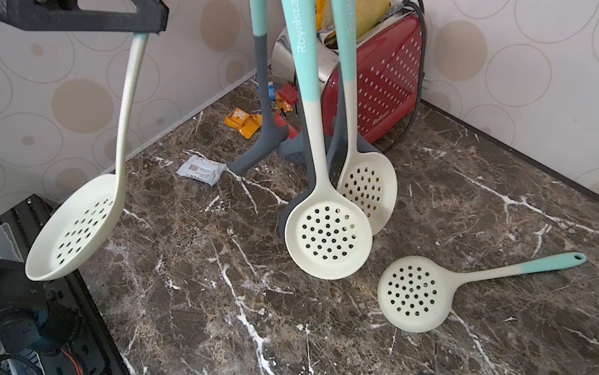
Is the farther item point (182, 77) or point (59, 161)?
point (182, 77)

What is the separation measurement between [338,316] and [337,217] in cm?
16.6

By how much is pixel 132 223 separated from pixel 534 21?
74.3 centimetres

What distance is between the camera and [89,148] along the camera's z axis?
674 mm

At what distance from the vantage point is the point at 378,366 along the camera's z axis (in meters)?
0.396

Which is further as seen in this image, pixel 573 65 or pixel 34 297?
pixel 573 65

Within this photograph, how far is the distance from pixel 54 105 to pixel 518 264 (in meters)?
0.834

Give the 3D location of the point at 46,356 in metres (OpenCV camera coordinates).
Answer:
(-0.370, 0.232, 0.434)

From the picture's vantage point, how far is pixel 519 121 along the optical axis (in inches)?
22.75

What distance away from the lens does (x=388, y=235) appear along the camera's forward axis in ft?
1.660

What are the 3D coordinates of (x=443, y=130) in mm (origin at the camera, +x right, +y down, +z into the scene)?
(291, -104, 624)

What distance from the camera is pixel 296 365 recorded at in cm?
40.7

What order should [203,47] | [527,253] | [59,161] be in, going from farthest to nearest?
1. [203,47]
2. [59,161]
3. [527,253]

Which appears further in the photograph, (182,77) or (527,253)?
(182,77)

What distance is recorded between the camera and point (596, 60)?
45.4 centimetres

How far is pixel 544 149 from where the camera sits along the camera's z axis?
1.860ft

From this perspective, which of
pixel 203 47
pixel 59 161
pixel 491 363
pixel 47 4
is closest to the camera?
pixel 47 4

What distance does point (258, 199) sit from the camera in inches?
22.60

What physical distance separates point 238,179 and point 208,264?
0.171 metres

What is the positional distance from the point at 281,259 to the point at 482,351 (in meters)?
0.312

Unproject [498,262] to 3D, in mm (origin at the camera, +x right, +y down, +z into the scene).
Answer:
(307, 110, 459)

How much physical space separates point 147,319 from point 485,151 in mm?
653

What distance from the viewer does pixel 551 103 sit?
0.526 meters
